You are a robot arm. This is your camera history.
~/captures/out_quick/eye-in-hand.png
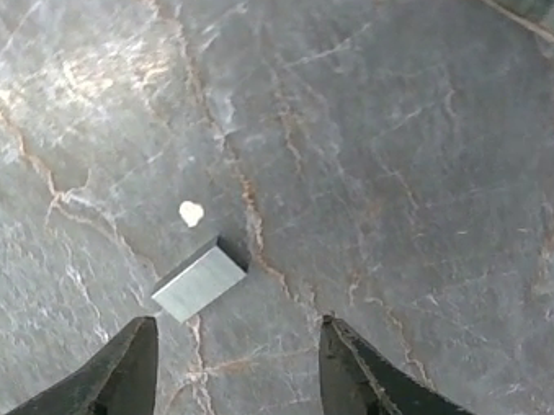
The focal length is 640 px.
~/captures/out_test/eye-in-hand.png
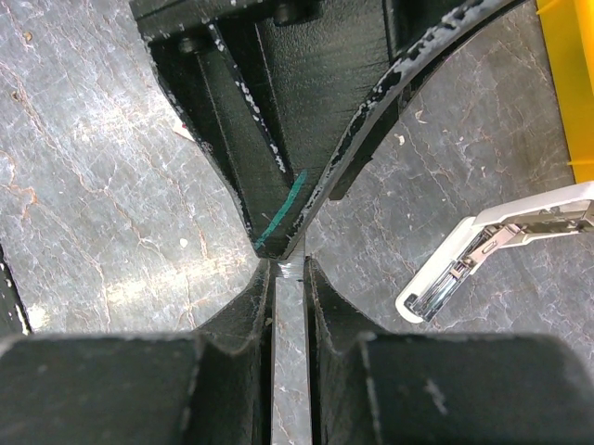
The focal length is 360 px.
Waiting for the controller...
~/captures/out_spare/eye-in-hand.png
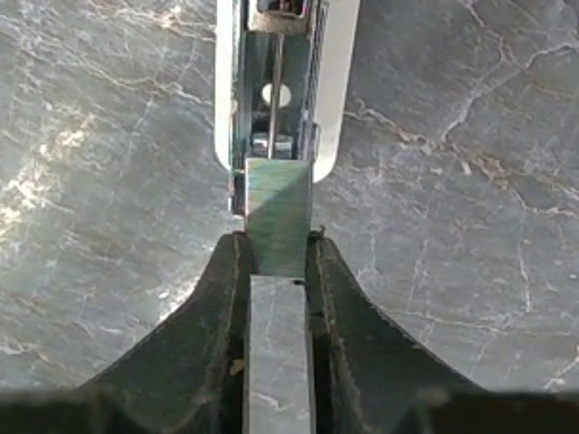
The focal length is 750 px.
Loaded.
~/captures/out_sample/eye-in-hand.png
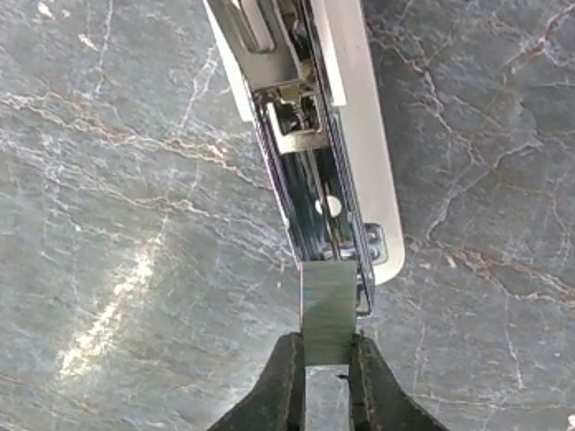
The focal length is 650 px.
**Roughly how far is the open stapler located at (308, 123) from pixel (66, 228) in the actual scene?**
~97 millimetres

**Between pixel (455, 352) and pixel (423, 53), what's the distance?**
Roughly 99 millimetres in a straight line.

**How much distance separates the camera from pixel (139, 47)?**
Close to 156 millimetres.

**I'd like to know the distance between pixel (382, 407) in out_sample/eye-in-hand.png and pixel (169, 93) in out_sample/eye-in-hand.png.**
Looks like 97 millimetres.

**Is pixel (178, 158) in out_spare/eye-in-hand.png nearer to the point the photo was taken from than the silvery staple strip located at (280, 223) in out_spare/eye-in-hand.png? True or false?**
false

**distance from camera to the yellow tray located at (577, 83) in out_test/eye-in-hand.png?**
It's about 273 millimetres away.

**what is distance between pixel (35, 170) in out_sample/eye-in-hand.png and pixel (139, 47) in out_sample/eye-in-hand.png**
~50 millimetres

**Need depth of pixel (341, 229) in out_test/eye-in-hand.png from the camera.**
The depth is 312 millimetres.

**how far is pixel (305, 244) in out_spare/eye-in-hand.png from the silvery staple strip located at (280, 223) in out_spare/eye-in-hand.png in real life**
My estimate is 6 millimetres.

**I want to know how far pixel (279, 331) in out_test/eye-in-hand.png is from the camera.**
Its depth is about 320 millimetres.

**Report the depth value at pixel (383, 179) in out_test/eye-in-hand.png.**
Its depth is about 308 millimetres.

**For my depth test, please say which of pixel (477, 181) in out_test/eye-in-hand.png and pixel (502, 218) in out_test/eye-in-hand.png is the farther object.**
Pixel (477, 181) in out_test/eye-in-hand.png is further.

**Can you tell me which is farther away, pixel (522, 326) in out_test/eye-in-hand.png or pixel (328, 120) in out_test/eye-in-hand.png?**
Pixel (522, 326) in out_test/eye-in-hand.png is the more distant one.

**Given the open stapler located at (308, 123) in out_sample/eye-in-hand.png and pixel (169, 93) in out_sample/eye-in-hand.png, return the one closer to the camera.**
The open stapler located at (308, 123) in out_sample/eye-in-hand.png is closer to the camera.

